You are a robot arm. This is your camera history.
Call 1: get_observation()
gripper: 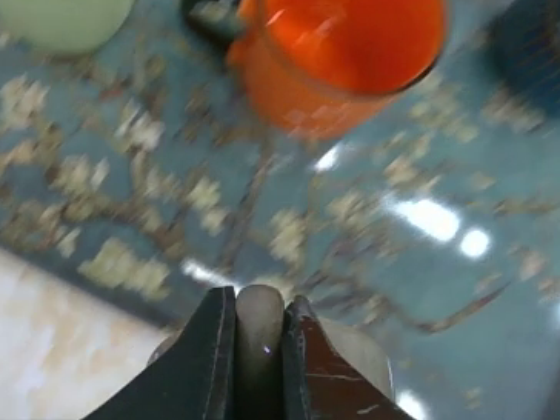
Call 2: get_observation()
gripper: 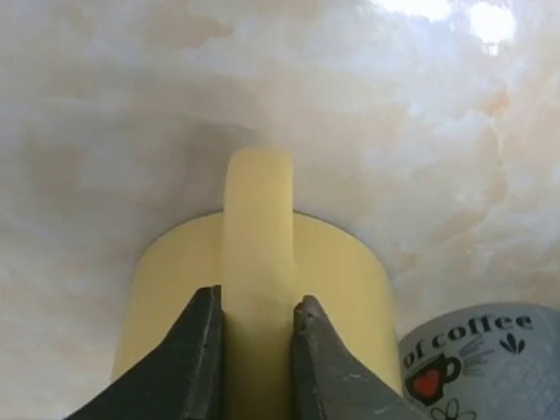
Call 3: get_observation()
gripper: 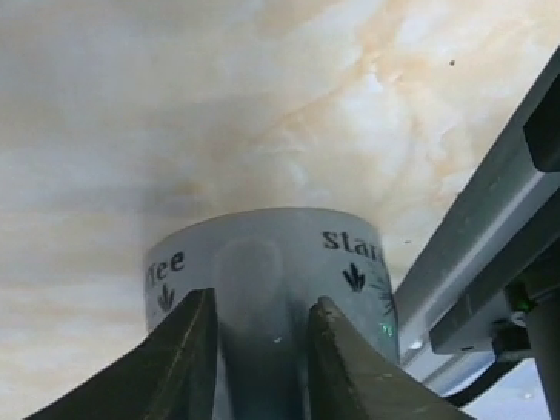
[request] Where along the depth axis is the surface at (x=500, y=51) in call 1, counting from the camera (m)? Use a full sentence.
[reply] The distance between the lens and the surface at (x=500, y=51) in call 1 is 0.398 meters.
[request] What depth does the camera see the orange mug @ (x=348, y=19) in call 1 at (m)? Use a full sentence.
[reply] The depth of the orange mug @ (x=348, y=19) in call 1 is 0.384 meters.
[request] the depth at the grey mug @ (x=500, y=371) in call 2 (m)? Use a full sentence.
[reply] From the lens, the grey mug @ (x=500, y=371) in call 2 is about 0.195 meters away.
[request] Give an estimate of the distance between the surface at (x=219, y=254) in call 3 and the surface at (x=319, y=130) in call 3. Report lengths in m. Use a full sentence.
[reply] The Euclidean distance from the surface at (x=219, y=254) in call 3 to the surface at (x=319, y=130) in call 3 measures 0.043 meters.
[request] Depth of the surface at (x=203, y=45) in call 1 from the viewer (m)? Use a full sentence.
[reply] The z-distance from the camera to the surface at (x=203, y=45) in call 1 is 0.374 meters.
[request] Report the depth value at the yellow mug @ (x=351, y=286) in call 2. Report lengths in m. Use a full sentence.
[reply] The z-distance from the camera to the yellow mug @ (x=351, y=286) in call 2 is 0.170 meters.
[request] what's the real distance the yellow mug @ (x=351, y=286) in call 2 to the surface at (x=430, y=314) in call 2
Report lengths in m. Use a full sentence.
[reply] Measured in 3D, the distance from the yellow mug @ (x=351, y=286) in call 2 to the surface at (x=430, y=314) in call 2 is 0.055 meters.
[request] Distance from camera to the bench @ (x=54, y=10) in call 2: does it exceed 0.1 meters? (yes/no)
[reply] yes
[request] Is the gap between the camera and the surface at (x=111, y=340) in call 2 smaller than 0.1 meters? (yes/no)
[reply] no
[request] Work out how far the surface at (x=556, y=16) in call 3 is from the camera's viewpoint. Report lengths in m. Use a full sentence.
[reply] The range from the camera to the surface at (x=556, y=16) in call 3 is 0.113 meters.
